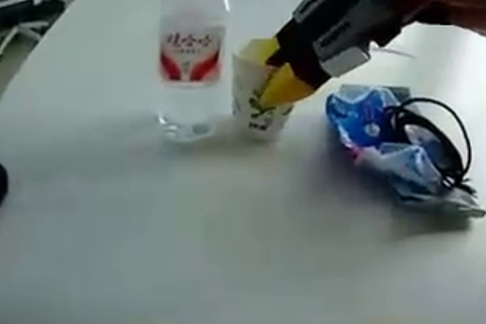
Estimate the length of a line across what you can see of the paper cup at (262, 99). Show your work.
Physical size ≈ 8.9 cm
Edge pixels: (262, 41), (262, 139)
Size in pixels = 139 − 41 = 98 px
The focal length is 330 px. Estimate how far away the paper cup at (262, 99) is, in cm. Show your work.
Distance from the camera = focal length × physical size / size in pixels = 330 × 8.9 / 98 = 30.0 cm
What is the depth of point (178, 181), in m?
0.251
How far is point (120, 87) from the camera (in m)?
0.326
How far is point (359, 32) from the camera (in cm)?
19.8
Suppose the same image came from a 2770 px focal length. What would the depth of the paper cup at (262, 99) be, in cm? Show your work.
Distance from the camera = focal length × physical size / size in pixels = 2770 × 8.9 / 98 = 251.6 cm
